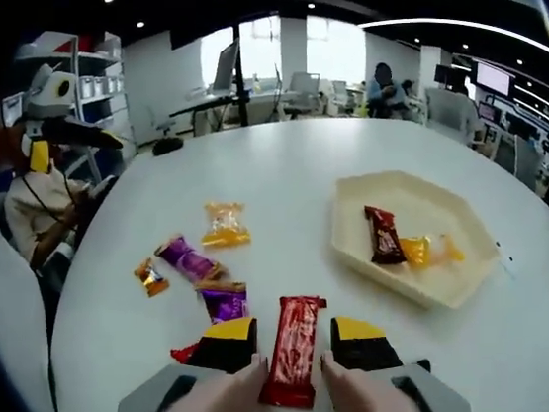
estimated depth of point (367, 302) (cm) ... 15
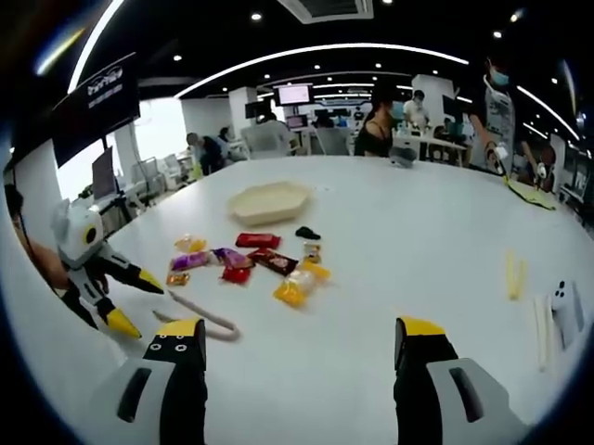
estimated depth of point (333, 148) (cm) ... 126
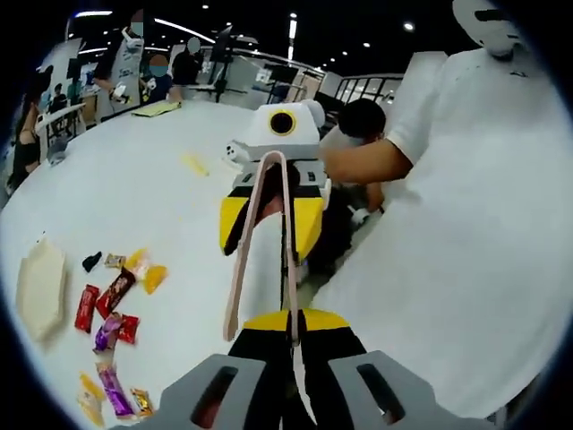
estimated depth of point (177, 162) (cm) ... 49
